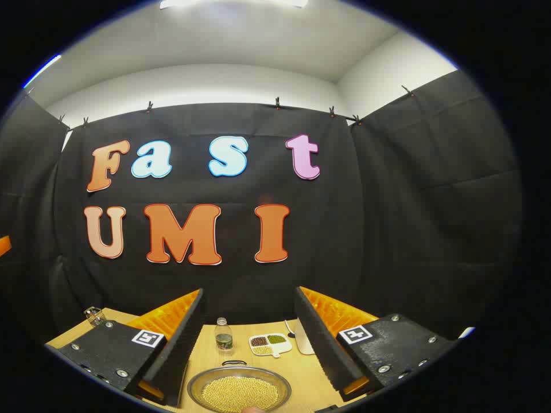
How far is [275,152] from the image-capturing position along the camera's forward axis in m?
0.88

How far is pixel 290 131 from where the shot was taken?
0.93 meters

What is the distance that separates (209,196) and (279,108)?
70.0 cm

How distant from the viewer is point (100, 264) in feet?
1.80

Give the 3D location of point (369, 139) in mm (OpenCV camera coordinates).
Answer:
(592, -463, 959)

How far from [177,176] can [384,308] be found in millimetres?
1307

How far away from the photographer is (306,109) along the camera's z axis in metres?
0.98

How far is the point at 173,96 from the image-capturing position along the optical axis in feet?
3.37

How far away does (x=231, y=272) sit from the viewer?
2.533ft

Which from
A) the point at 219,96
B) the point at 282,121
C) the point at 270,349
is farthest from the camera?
the point at 219,96

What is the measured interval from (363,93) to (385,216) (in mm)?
1284

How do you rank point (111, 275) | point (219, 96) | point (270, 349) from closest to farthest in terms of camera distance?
point (270, 349)
point (111, 275)
point (219, 96)

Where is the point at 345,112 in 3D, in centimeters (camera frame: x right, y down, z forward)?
(70.9, -101.7, 146.8)

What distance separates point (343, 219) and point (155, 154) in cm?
102.3

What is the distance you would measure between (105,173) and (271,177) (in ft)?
2.80

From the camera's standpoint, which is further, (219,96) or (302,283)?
(219,96)

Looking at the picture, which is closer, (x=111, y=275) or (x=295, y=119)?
(x=111, y=275)

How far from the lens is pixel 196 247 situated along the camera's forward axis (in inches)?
28.71

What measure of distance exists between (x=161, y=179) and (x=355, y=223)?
3.377 feet

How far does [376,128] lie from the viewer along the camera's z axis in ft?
2.97

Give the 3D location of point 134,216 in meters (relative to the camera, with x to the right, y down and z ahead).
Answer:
(-0.624, 0.048, 0.645)

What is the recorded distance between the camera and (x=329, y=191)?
942 millimetres
